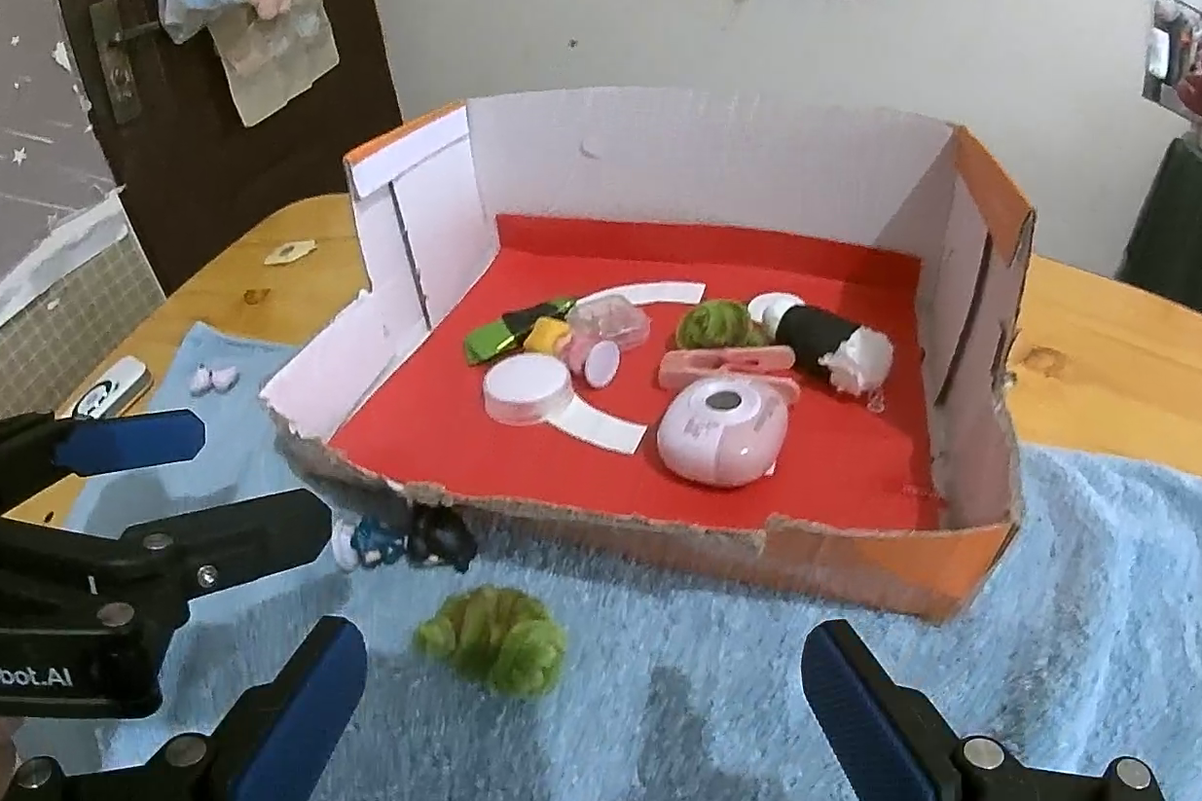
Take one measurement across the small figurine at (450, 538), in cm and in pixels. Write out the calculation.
Physical size ~ 2.5 cm
Edges: (407, 533), (475, 542)
Size in pixels = sqrt((475 - 407)**2 + (542 - 533)**2) = 69 px
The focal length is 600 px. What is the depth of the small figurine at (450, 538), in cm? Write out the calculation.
Depth = focal length * physical size / size in pixels = 600 * 2.5 / 69 = 21.7 cm
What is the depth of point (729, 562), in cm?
17.8
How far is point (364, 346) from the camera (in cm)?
27.8
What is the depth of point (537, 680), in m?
0.159
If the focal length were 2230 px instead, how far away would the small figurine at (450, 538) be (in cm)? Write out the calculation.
Depth = focal length * physical size / size in pixels = 2230 * 2.5 / 69 = 80.8 cm
